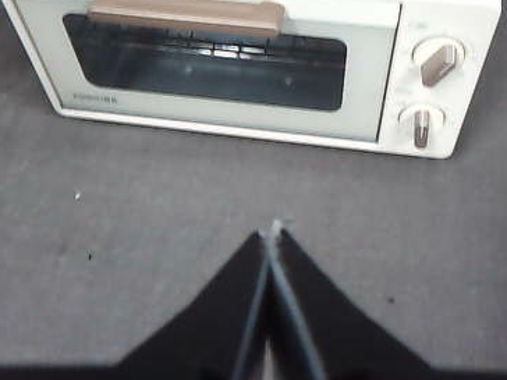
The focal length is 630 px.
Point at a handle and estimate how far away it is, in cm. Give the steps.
Pixel: (113, 7)
Edge pixels: (91, 4), (281, 20)
Apparent size = sqrt((281 - 91)**2 + (20 - 4)**2) = 191 px
Physical size ~ 13.5 cm
Depth = focal length * physical size / apparent size = 630 * 13.5 / 191 = 44.5 cm
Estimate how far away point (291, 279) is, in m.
0.106
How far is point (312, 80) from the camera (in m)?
0.502
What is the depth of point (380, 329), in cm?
9.2
